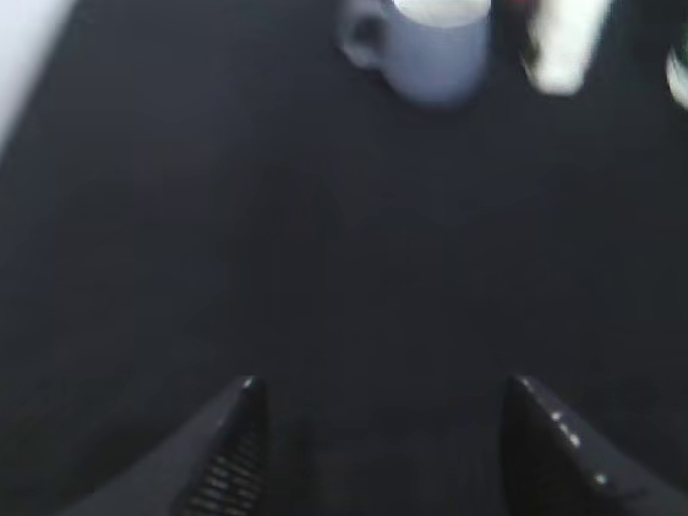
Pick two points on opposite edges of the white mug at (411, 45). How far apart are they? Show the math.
Real size ≈ 13.4 cm
Opposite edges: (340, 45), (489, 45)
Size in pixels = 489 − 340 = 149 px
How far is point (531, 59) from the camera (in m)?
0.509
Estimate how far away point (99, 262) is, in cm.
40.2
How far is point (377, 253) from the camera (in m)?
0.408
